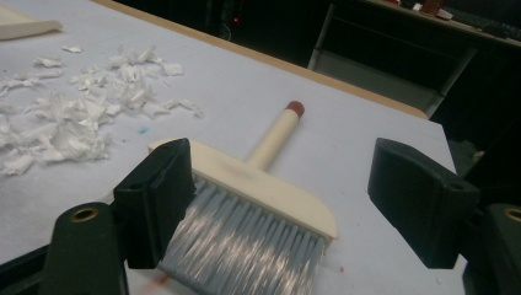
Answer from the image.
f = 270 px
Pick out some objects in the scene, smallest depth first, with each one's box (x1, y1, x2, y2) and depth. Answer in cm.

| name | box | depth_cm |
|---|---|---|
| white paper scrap | [2, 154, 34, 175] | 20.1 |
| white paper scrap | [38, 136, 65, 162] | 21.5 |
| white paper scrap | [14, 123, 58, 146] | 22.2 |
| white paper scrap | [0, 77, 39, 97] | 27.2 |
| white paper scrap | [106, 104, 122, 116] | 27.2 |
| white paper scrap | [141, 102, 170, 118] | 29.0 |
| white paper scrap | [27, 69, 64, 79] | 30.8 |
| white paper scrap | [179, 100, 204, 118] | 31.3 |
| white paper scrap | [33, 58, 63, 68] | 31.5 |
| white paper scrap | [118, 64, 141, 82] | 33.7 |
| white paper scrap | [63, 45, 82, 53] | 35.8 |
| white paper scrap | [108, 45, 134, 70] | 36.6 |
| white paper scrap | [162, 63, 183, 76] | 36.8 |
| white paper scrap | [134, 45, 157, 64] | 37.5 |

